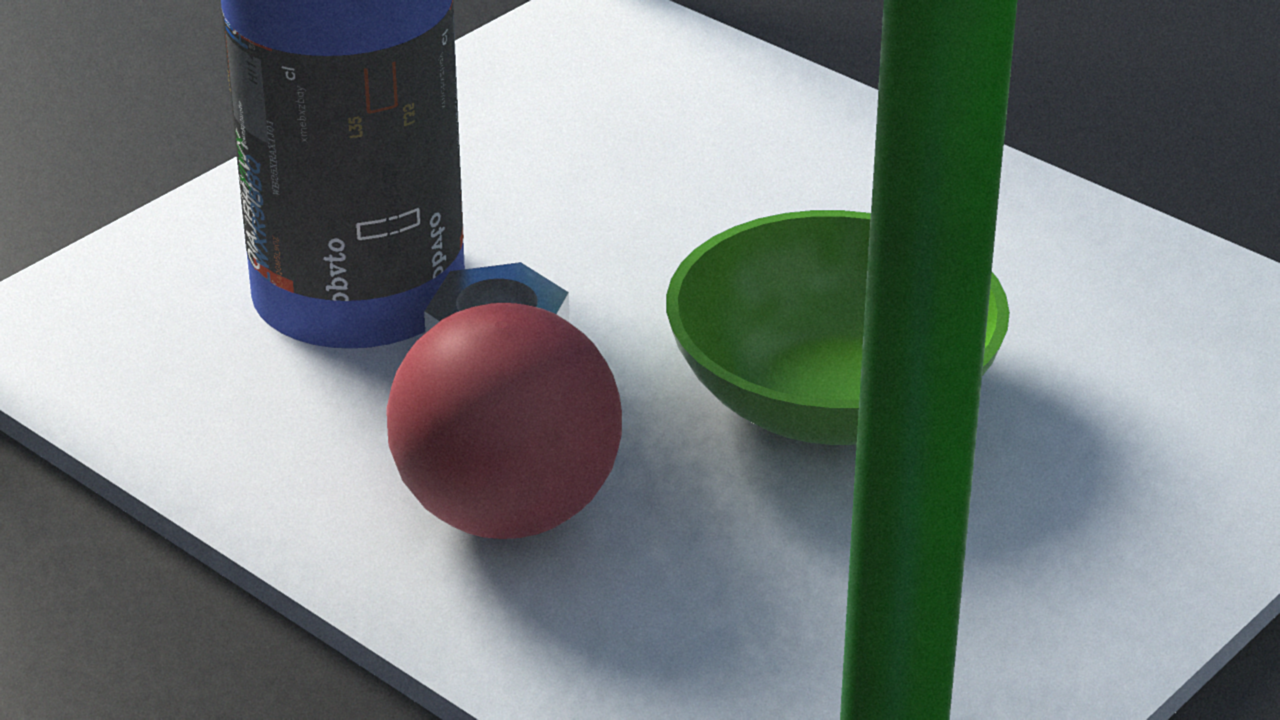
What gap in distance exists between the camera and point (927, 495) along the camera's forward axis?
1.478 ft

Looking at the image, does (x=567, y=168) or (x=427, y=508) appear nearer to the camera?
(x=427, y=508)

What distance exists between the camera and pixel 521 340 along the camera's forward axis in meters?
0.613

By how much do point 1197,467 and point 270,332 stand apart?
23.7 centimetres

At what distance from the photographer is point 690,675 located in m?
0.604

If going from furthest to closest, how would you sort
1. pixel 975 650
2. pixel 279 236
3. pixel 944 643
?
pixel 279 236 → pixel 975 650 → pixel 944 643

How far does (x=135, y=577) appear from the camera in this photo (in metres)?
0.641

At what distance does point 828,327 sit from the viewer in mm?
702

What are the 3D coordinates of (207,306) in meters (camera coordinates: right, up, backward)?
(-0.113, 0.014, -0.717)

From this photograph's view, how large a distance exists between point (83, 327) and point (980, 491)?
0.235 meters

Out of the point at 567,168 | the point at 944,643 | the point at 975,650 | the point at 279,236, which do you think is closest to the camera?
the point at 944,643

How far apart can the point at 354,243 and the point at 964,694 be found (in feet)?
0.636

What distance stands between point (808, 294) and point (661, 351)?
0.134 feet

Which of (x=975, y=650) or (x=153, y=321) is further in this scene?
(x=153, y=321)

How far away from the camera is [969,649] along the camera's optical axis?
611mm

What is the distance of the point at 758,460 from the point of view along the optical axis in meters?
0.665

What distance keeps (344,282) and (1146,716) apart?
22.9cm

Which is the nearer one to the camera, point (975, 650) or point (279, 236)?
point (975, 650)

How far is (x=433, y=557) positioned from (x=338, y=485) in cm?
3.6

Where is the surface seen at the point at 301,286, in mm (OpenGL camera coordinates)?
(-86, 19, -693)

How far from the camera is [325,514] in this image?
64.8 centimetres

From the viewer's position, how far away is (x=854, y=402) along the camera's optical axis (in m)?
0.638

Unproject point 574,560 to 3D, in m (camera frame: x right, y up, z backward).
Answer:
(-0.015, -0.046, -0.635)
